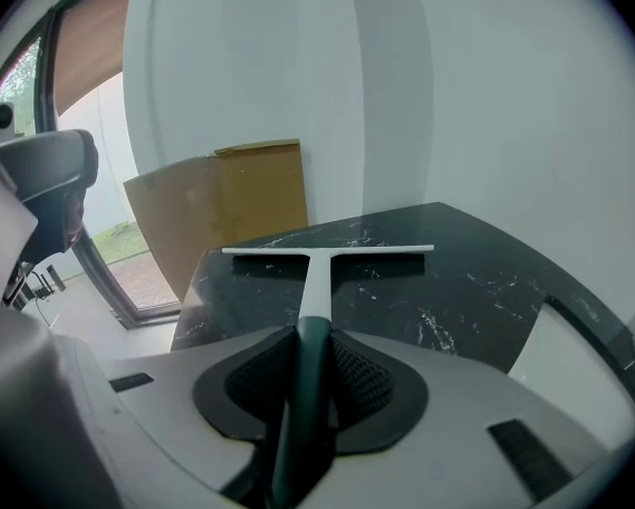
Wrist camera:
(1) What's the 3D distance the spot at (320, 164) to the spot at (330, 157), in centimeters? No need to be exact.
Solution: 7 centimeters.
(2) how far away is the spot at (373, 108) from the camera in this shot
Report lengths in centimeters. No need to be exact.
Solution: 24 centimeters.
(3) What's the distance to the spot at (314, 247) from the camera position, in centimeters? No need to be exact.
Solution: 22 centimeters.
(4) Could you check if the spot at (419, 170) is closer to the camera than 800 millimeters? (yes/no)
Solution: Yes.
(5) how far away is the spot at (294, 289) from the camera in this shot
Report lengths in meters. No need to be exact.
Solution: 0.16 meters.
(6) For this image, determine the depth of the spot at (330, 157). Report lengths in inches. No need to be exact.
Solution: 16 inches.
